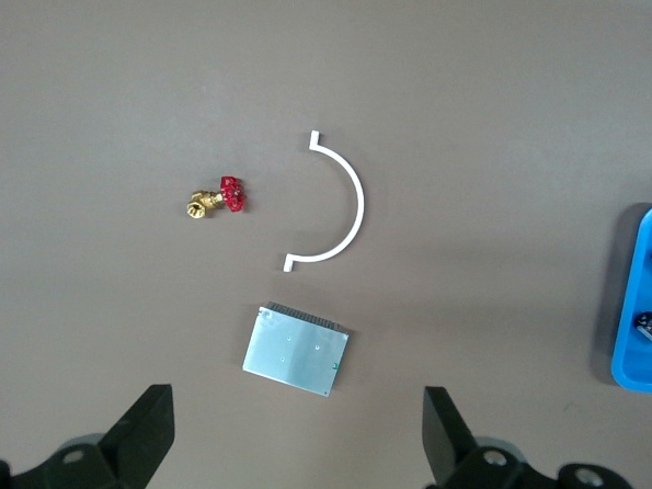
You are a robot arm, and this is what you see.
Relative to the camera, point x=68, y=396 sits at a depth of 26.2 inches.
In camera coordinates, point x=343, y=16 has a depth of 22.5 inches.
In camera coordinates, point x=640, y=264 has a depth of 22.0 inches.
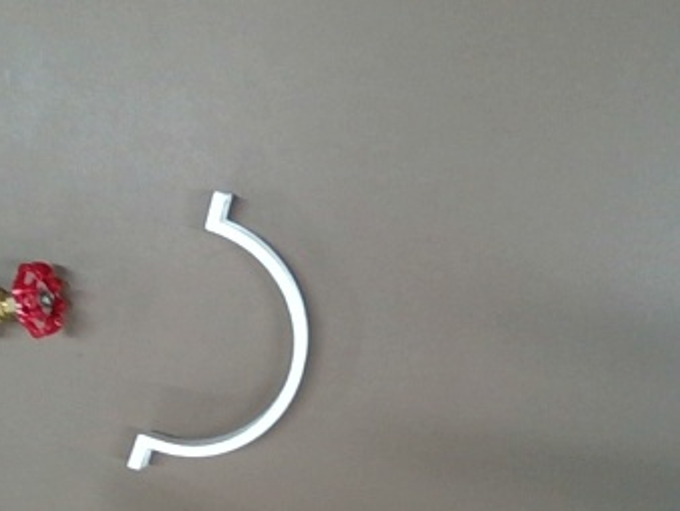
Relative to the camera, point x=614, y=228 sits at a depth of 20.6 inches.
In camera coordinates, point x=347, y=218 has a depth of 20.7 inches.
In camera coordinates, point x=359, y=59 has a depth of 20.5 inches.
